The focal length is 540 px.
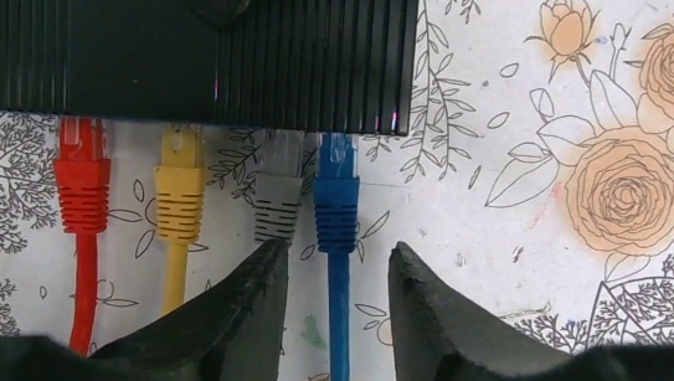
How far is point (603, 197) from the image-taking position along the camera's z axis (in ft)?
0.547

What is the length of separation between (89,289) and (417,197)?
0.105 metres

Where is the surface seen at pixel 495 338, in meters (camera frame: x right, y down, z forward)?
(0.024, 0.022, 0.081)

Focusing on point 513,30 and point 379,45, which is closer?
point 379,45

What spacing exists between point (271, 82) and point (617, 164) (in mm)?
110

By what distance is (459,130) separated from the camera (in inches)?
6.48

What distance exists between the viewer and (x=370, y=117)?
5.44 inches

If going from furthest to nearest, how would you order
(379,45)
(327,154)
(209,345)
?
1. (327,154)
2. (379,45)
3. (209,345)

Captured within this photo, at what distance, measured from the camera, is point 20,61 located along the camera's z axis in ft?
0.446

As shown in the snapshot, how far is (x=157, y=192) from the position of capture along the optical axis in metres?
0.157

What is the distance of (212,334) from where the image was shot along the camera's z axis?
8.3 centimetres

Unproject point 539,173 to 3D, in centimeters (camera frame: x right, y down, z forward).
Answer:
(6.3, -0.5, 16.6)

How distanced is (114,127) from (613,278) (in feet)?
0.540

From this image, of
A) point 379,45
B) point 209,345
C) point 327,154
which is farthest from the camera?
point 327,154

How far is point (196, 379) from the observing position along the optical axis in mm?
64

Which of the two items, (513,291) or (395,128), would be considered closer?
(395,128)

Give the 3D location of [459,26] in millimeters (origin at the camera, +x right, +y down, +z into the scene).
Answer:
(37, -50, 161)

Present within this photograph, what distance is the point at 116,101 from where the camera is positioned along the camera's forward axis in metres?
0.138

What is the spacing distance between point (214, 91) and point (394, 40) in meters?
0.048

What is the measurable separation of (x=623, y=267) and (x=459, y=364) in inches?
5.00

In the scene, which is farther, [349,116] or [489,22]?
[489,22]

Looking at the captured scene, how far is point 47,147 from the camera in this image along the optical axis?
16.5cm

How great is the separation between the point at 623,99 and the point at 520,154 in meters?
0.036
